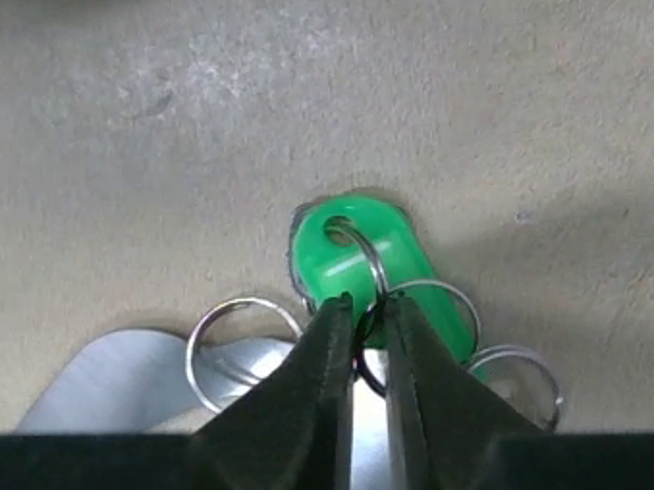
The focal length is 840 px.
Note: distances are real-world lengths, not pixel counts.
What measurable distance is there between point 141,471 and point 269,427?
0.057 metres

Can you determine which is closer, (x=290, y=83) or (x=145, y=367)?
(x=290, y=83)

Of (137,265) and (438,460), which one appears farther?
(137,265)

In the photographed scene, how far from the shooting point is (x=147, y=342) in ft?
0.586

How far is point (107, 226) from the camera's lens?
174 millimetres

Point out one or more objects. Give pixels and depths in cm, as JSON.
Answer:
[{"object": "green key", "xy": [350, 247], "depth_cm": 15.5}]

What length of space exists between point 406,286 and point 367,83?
0.037 metres

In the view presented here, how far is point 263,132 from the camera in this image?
0.519 ft

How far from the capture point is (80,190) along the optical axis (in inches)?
6.84

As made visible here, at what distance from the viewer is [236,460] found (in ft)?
0.268

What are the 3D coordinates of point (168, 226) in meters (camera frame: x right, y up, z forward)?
(-0.031, 0.004, 0.170)

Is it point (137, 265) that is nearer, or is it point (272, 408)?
point (272, 408)

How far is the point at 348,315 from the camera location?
0.140m

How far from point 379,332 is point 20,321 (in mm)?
83

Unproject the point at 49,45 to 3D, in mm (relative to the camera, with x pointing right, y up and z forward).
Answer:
(-55, 40, 166)

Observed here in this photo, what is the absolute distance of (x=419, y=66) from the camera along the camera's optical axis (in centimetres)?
14.6

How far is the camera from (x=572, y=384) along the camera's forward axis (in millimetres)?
154

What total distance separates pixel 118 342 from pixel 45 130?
0.046 m
